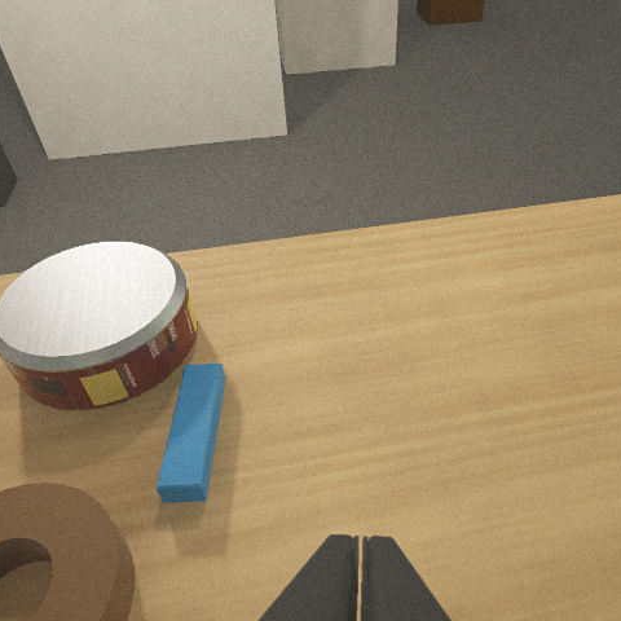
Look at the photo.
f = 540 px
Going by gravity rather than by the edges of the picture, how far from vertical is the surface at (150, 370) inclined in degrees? 0
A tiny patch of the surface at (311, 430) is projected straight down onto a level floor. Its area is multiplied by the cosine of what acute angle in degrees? 0
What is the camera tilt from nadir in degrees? 47
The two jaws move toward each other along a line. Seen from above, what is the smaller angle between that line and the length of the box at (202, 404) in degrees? 85
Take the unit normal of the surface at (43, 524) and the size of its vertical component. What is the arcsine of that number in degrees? 90
